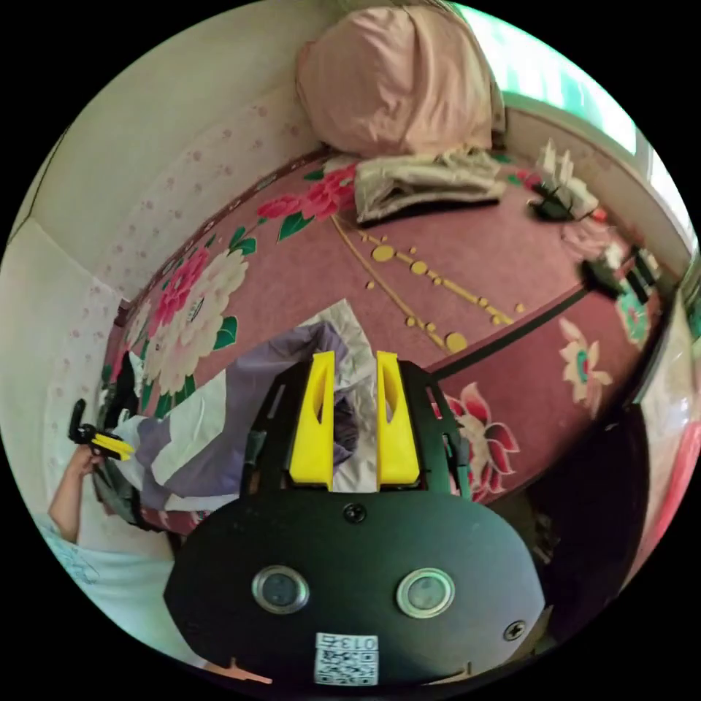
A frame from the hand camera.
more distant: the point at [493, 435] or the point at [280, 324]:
point at [280, 324]
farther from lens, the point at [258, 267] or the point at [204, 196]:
point at [204, 196]
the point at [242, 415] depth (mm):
416
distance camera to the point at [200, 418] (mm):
460
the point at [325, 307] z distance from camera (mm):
480
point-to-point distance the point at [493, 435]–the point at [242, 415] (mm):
508
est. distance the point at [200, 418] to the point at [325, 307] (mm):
459
